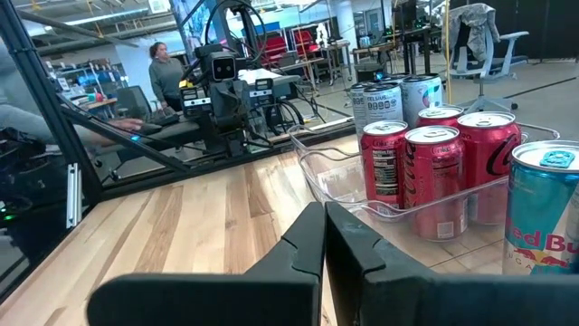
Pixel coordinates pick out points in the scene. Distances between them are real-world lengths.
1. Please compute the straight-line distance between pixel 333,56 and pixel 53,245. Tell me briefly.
Somewhere around 193.5 in.
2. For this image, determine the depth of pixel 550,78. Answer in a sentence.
The camera is 145.2 in from pixel 550,78.
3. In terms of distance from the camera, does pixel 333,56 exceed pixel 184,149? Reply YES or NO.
YES
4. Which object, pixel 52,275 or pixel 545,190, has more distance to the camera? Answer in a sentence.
Pixel 52,275 is farther.
